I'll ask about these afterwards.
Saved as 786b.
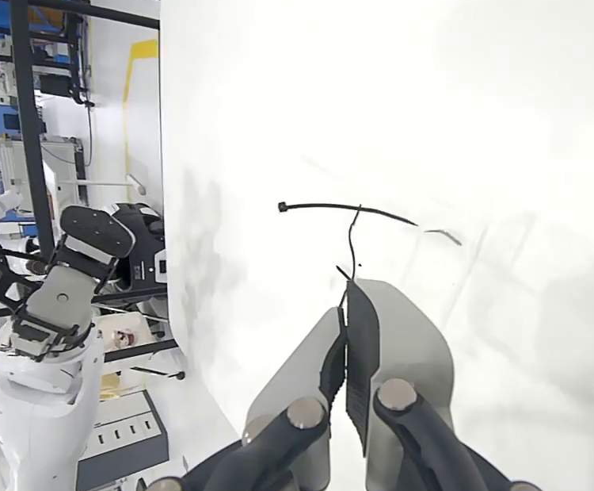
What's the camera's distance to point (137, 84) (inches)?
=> ~101 in
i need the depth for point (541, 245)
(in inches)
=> ~5 in
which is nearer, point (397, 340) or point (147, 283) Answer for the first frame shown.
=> point (397, 340)
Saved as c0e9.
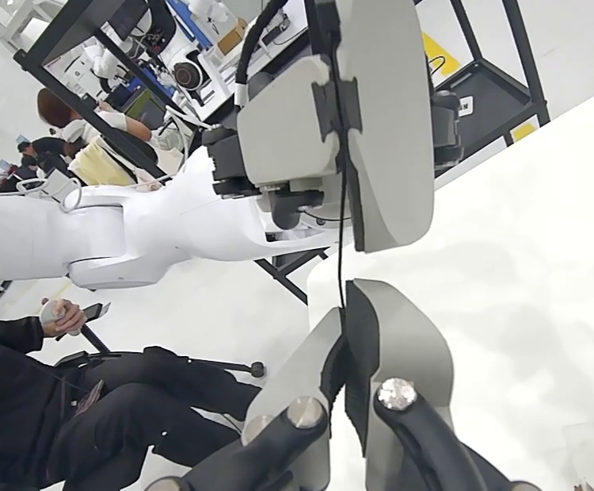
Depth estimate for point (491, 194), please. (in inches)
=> ~18 in
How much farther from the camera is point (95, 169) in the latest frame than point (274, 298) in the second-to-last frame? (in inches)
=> 49 in
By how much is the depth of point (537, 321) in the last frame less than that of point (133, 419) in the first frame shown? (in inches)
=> 93 in
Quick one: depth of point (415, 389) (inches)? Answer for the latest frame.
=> ~3 in
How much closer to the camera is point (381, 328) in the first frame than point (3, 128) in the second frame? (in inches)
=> 158 in
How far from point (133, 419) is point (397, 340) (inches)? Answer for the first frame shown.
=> ~121 in
